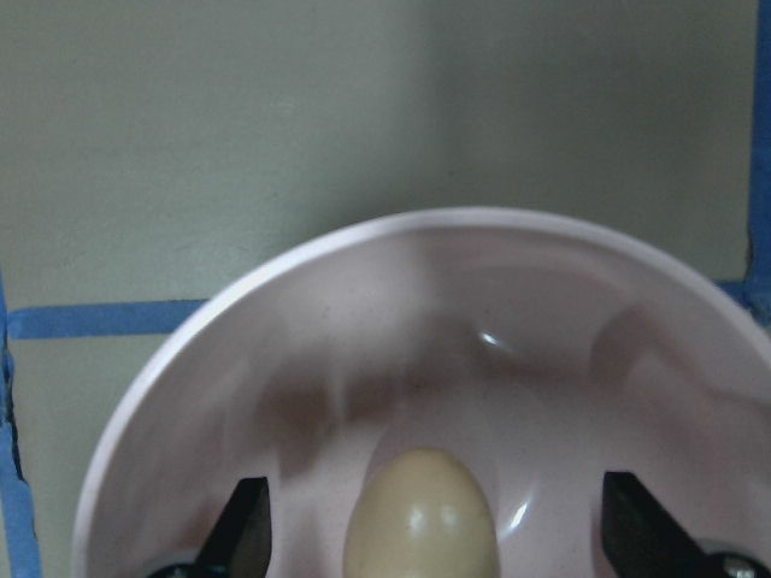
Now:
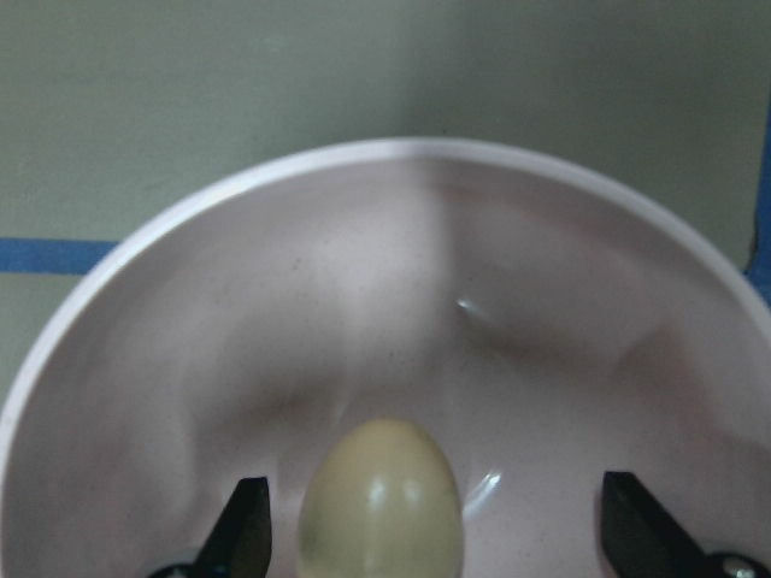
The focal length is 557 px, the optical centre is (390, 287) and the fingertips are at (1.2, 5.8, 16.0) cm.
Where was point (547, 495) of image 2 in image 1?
[576, 509]
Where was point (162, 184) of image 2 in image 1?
[191, 244]
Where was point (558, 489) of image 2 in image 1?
[586, 502]
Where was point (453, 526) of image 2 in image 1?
[489, 545]
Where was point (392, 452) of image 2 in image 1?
[427, 481]
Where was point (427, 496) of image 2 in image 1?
[463, 519]
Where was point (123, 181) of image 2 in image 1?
[155, 244]
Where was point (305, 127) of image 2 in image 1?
[320, 181]
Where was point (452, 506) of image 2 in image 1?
[486, 526]
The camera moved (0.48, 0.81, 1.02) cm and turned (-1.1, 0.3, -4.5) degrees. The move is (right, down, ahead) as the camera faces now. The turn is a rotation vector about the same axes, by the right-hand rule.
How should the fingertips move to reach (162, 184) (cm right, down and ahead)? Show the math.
Same point in image 1: (191, 244)
Lens distortion: small
With the camera's turn undone = (191, 244) rotated by (1.1, -0.3, 4.5) degrees = (192, 217)
Shift in y = 217 - 184 = 33 px
Pixels from centre = 217 - 287 = -70 px
Depth = (focal length * move down - pixels from centre * move ahead) / shift = (557 * 0.81 - (-70) * 1.02) / 33 = (451.17 - (-71.4)) / 33 = 522.57 / 33 = 15.8 cm
Right of the camera = (x - centre x) * depth / focal length = (162 - 390) * 15.8 / 557 = -6.5 cm
Down from the camera = (y - centre y) * depth / focal length = (184 - 287) * 15.8 / 557 = -2.9 cm
Offset = (right, down, depth) - fingertips = (-6.5, -2.9, 15.8) - (1.2, 5.8, 16.0) = (-7.7, -8.7, -0.2) cm
Between the fingers? no
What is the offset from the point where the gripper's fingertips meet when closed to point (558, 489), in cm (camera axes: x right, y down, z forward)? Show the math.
Same point in image 1: (586, 502)
Lens distortion: small
With the camera's turn undone = (586, 502) rotated by (1.1, -0.3, 4.5) degrees = (564, 504)
Shift in y = 504 - 489 = 15 px
Pixels from centre = 504 - 287 = 217 px
Depth = (focal length * move down - pixels from centre * move ahead) / shift = (557 * 0.81 - 217 * 1.02) / 15 = (451.17 - 221.34) / 15 = 229.83 / 15 = 15.3 cm
Right of the camera = (x - centre x) * depth / focal length = (558 - 390) * 15.3 / 557 = 4.6 cm
Down from the camera = (y - centre y) * depth / focal length = (489 - 287) * 15.3 / 557 = 5.5 cm
Offset = (right, down, depth) - fingertips = (4.6, 5.5, 15.3) - (1.2, 5.8, 16.0) = (3.4, -0.3, -0.7) cm
Between the fingers? maybe
